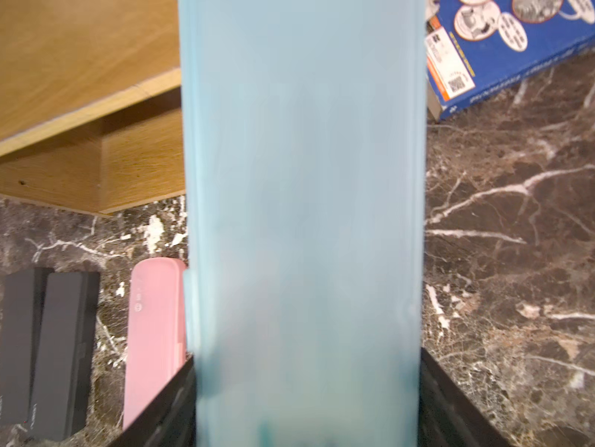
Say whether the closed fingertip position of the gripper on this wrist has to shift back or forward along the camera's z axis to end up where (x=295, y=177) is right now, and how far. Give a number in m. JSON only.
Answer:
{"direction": "back", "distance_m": 0.020}

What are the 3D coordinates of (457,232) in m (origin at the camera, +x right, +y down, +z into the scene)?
(0.156, 0.008, 0.242)

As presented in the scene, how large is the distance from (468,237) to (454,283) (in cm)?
4.3

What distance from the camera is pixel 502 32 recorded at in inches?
9.18

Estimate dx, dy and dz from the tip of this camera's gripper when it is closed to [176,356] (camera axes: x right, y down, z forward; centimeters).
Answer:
(-14.8, 9.5, 20.1)

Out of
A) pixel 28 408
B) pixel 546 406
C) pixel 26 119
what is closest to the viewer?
pixel 26 119

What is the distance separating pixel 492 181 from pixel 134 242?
44.6 cm

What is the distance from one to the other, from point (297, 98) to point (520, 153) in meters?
0.270

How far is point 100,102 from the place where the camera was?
0.531 feet

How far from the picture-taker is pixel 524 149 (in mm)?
236

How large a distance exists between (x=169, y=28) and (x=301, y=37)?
0.126 metres

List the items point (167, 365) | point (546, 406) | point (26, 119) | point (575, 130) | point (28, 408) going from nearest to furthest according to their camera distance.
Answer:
point (26, 119)
point (546, 406)
point (575, 130)
point (167, 365)
point (28, 408)

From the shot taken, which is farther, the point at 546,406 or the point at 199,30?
the point at 546,406

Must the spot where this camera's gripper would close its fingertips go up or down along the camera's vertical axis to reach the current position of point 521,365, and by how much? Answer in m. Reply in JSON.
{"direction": "down", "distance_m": 0.063}

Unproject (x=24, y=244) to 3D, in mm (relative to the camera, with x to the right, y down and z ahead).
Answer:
(-471, 34, 436)

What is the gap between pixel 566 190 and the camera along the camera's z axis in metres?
0.221

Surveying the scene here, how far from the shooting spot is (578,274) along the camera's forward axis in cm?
21.0

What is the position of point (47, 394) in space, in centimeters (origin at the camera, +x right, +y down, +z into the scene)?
(-32.8, 21.0, 33.1)

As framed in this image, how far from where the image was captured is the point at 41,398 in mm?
333

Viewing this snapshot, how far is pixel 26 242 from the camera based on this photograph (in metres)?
0.435

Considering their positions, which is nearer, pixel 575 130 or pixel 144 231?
pixel 575 130

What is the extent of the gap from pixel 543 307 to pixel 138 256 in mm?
462

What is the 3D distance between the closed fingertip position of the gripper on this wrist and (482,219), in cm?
23.0

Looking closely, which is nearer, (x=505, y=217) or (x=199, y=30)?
(x=199, y=30)

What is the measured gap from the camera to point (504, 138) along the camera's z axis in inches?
9.54

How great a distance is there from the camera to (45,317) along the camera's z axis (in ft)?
1.158

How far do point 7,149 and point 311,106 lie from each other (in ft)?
0.850
